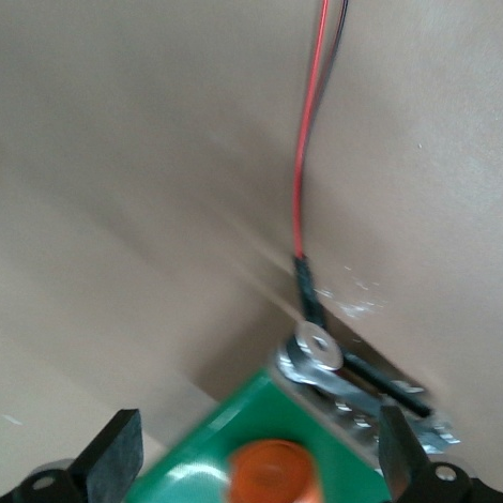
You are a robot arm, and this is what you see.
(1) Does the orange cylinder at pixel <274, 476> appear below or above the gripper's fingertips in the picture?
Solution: Below.
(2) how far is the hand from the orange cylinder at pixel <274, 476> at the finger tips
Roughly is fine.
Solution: 3 inches.
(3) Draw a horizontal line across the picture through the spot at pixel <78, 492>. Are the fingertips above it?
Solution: Yes.
